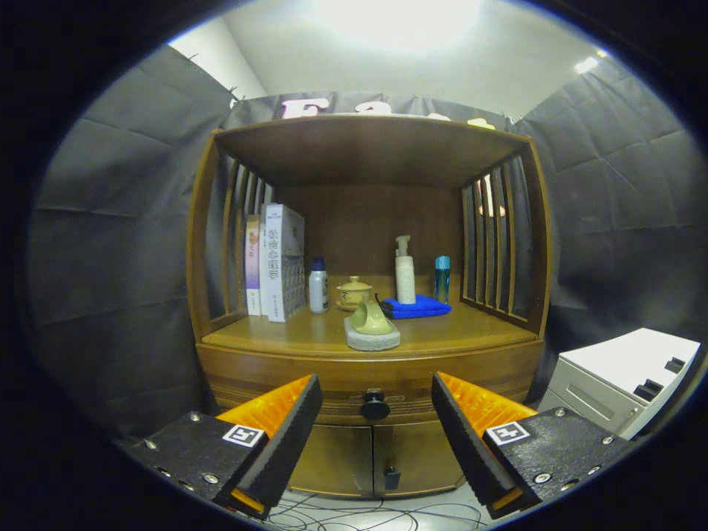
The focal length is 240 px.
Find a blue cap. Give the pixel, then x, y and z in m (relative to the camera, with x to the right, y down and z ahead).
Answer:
(319, 265), at (-0.073, -0.001, 0.511)

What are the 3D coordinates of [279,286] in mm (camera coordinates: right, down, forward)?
(-137, 43, 426)

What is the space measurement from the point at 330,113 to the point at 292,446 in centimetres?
155.2

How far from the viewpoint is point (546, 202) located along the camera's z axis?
10.83 inches

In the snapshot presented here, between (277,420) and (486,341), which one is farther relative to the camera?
(486,341)

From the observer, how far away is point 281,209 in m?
0.431

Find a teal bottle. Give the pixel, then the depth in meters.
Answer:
(442,278), 0.540 meters

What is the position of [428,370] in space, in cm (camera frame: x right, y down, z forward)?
(9.6, 15.9, 28.0)

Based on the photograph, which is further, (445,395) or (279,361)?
(279,361)

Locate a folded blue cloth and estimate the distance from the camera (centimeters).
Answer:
(415, 307), 47.0 centimeters

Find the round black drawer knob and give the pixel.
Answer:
[375,405]

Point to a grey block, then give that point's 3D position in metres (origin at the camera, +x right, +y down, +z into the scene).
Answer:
(372, 327), at (0.023, 0.093, 0.305)

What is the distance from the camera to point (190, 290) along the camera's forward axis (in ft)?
0.950

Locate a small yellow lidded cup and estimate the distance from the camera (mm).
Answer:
(353, 293), 514 mm

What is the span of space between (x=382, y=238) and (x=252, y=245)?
333mm

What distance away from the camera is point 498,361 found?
0.911ft

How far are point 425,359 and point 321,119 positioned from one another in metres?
0.419

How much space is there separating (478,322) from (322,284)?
32.7 centimetres

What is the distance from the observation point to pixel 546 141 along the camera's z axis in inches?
32.86

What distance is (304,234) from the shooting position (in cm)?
59.0

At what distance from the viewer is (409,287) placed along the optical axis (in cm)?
54.7

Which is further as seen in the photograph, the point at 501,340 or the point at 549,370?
the point at 549,370

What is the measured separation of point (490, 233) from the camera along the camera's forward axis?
1.540ft
